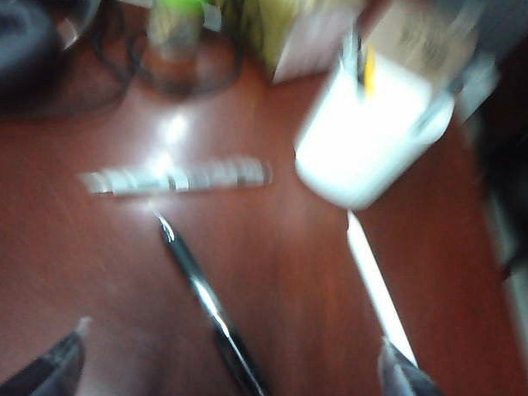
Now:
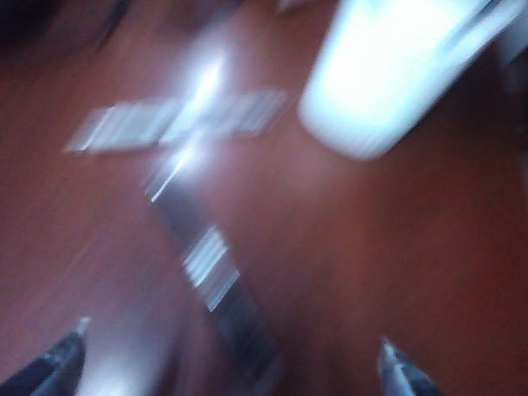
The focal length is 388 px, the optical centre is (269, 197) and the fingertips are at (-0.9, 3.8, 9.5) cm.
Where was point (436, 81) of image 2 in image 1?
[409, 151]
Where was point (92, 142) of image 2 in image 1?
[113, 186]
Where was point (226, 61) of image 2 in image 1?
[227, 124]
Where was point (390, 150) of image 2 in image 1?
[374, 202]
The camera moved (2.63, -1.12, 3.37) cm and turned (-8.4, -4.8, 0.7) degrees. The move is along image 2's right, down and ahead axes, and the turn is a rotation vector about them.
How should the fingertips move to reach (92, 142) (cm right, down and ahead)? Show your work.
Same point in image 1: (113, 186)
Lens distortion: small
Without the rotation = (113, 186) rotated by (8.4, 4.8, -0.7) degrees = (147, 131)
Disparity in x = 147 - 92 = 55 px
Pixels from centre = 147 - 269 = -122 px
Depth = (focal length * move right - pixels from centre * move ahead) / disparity = (388 * 2.63 - (-122) * 3.37) / 55 = (1020.44 - (-411.14)) / 55 = 1431.58 / 55 = 26.0 cm
Right of the camera = (x - centre x) * depth / focal length = (92 - 269) * 26.0 / 388 = -11.9 cm
Down from the camera = (y - centre y) * depth / focal length = (142 - 197) * 26.0 / 388 = -3.7 cm
Offset = (right, down, depth) - fingertips = (-11.9, -3.7, 26.0) - (-0.9, 3.8, 9.5) = (-11.0, -7.5, 16.5) cm
Between the fingers? no
